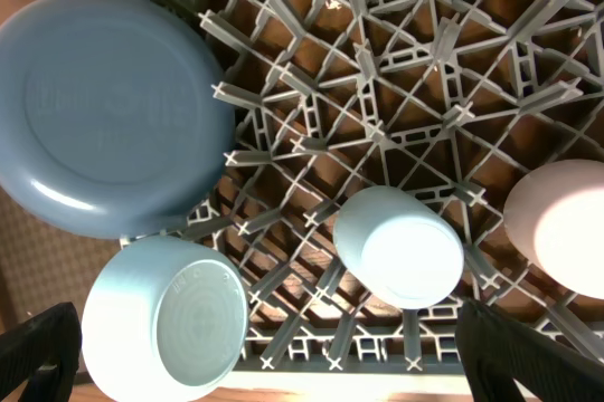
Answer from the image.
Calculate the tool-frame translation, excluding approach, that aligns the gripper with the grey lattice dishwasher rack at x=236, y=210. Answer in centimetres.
Left 3.7 cm, down 9.1 cm
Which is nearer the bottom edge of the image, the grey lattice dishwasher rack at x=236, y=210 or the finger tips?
The finger tips
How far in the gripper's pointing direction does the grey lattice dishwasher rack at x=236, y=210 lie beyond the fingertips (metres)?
0.257 m
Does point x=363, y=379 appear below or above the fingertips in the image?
Below
